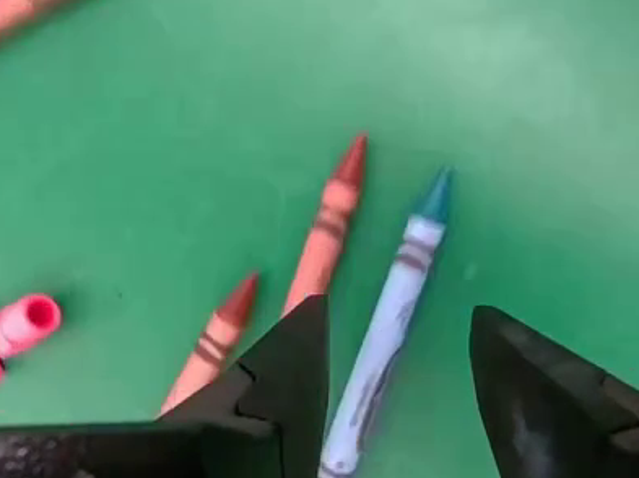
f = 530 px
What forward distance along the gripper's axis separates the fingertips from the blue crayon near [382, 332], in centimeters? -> About 1.5 centimeters
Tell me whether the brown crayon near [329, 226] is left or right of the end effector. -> Left
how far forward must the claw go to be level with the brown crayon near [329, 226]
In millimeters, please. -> About 22 millimeters
